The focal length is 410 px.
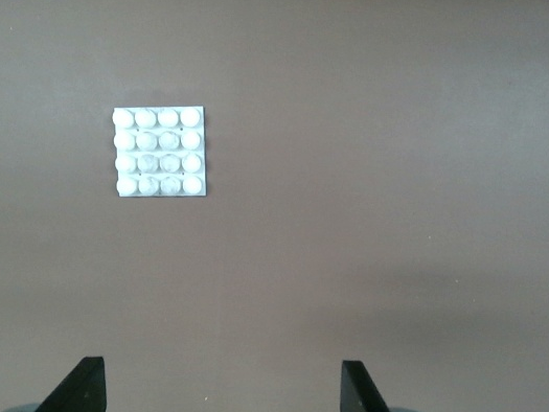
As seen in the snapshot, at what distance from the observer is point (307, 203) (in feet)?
1.954

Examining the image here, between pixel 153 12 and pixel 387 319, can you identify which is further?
pixel 387 319

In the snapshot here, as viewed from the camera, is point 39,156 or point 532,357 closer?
point 39,156

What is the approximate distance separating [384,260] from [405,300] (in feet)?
0.230

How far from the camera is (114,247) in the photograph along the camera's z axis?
59.9 centimetres

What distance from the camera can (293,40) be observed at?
57.1 cm

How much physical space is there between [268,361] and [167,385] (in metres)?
0.165

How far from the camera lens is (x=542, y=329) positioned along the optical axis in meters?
0.620

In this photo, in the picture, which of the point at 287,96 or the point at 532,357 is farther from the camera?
the point at 532,357

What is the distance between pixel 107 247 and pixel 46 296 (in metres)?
0.128

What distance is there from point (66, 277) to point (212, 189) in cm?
26.7

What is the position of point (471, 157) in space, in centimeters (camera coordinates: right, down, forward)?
(27.9, -6.9, 59.2)

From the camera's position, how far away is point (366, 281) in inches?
23.99

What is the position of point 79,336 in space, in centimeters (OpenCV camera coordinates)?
(-30.7, 20.5, 61.3)

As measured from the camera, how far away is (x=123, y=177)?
0.584m

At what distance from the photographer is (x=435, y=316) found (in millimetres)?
616

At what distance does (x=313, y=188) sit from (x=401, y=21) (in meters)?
0.257

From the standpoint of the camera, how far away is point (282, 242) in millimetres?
601

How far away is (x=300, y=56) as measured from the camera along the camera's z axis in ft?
1.881

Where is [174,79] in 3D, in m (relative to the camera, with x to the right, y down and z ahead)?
(-0.143, -0.179, 0.574)

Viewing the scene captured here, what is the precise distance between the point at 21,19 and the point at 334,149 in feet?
1.578
